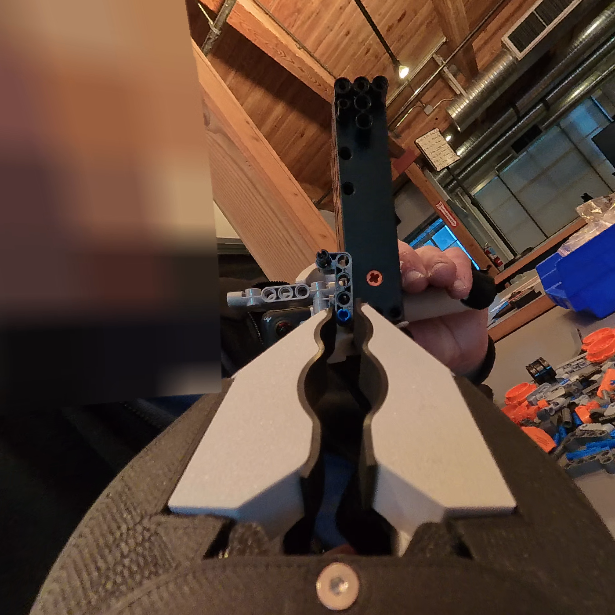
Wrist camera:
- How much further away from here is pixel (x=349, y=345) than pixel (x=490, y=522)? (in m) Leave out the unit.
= 0.133
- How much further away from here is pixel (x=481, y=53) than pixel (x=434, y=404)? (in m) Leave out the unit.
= 4.352
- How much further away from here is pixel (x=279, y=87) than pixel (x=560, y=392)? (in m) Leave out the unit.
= 3.301
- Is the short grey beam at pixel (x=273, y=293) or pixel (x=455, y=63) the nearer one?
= short grey beam at pixel (x=273, y=293)
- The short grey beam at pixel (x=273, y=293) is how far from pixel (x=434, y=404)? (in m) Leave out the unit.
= 0.112
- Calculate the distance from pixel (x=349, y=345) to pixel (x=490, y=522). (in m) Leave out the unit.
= 0.134
